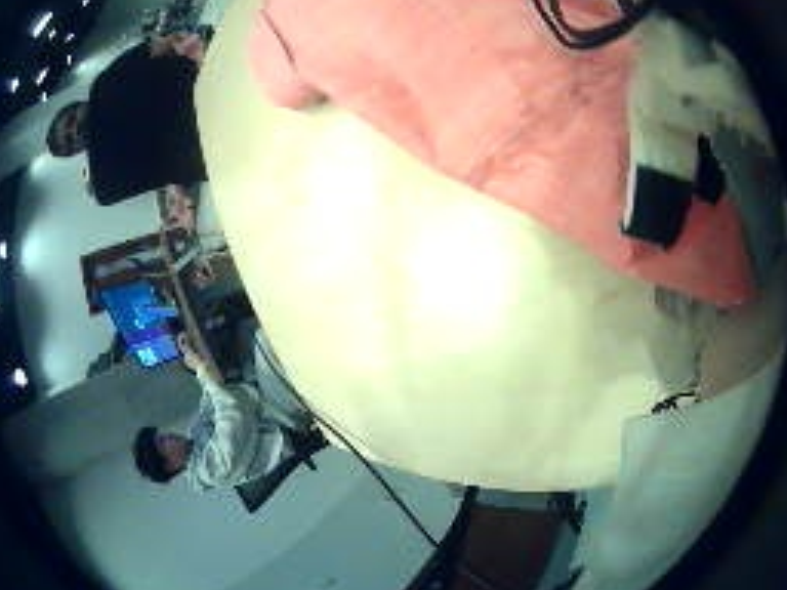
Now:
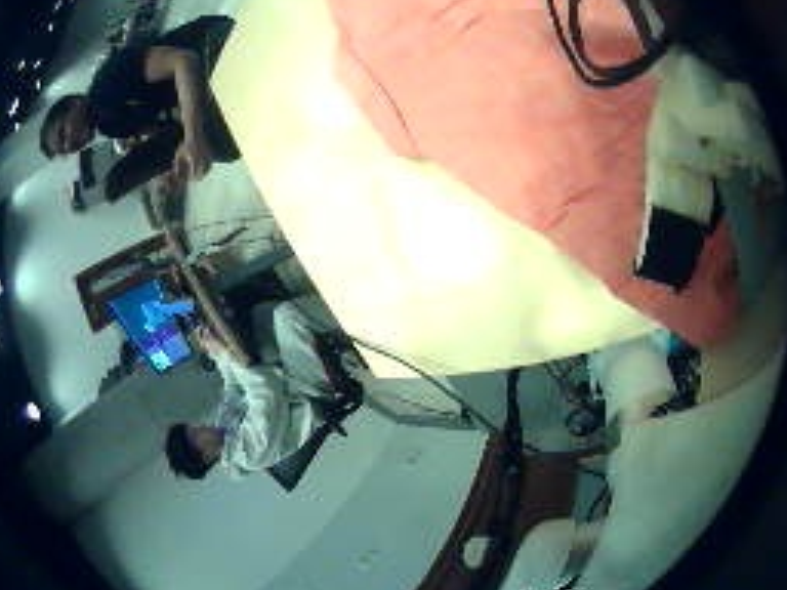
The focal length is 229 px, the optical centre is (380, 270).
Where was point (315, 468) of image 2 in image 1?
[280, 494]
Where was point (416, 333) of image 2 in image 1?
[358, 428]
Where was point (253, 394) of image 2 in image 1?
[221, 415]
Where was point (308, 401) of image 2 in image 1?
[280, 429]
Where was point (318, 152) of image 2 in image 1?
[258, 185]
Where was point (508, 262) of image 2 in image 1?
[479, 395]
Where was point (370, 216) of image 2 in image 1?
[303, 280]
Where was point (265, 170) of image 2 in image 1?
[221, 197]
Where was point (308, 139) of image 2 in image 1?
[251, 169]
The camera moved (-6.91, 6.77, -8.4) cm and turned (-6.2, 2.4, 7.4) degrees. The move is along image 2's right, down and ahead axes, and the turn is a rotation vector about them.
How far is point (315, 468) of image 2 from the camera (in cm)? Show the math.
Match in image 1: (280, 494)
Lens distortion: too large to triangulate
Depth by eye ≈ 146.1 cm
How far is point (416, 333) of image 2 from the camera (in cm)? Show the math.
Match in image 1: (358, 428)
Lens distortion: too large to triangulate
Depth by eye ≈ 34.1 cm
